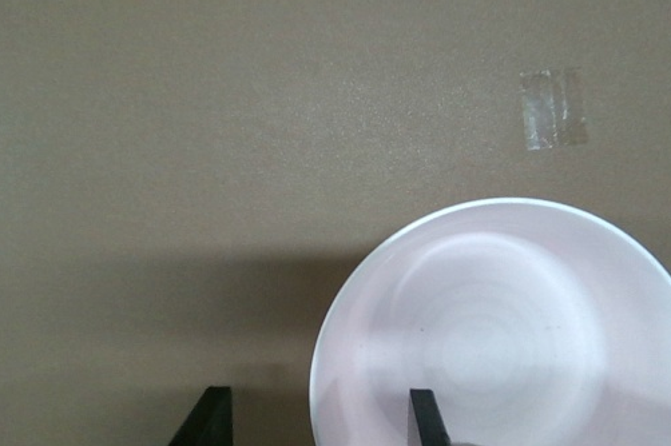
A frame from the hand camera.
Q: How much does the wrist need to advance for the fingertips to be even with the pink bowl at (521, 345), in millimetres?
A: roughly 34mm
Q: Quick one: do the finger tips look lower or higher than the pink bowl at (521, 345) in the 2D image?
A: lower
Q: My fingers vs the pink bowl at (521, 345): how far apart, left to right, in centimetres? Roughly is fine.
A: right 8cm
